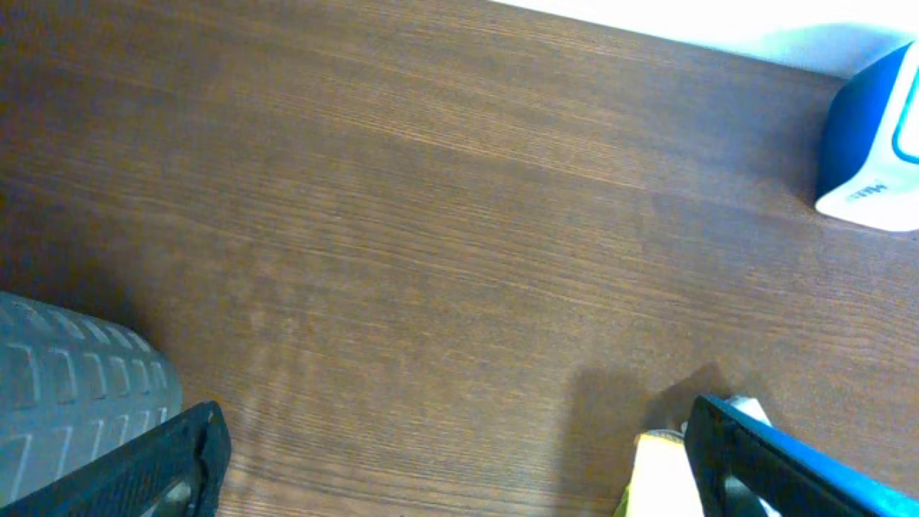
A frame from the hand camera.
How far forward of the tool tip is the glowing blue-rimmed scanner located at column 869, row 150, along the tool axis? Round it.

Roughly 27 centimeters

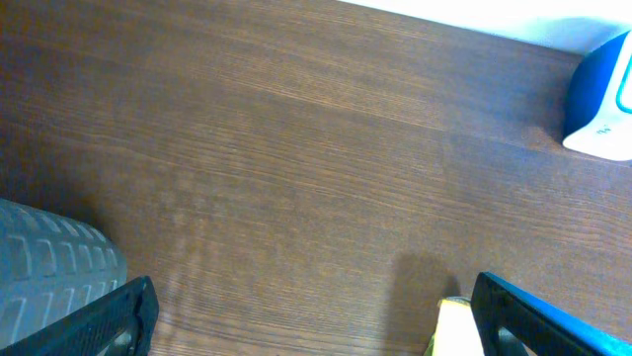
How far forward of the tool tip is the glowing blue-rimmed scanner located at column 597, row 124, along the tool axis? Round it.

Roughly 27 centimeters

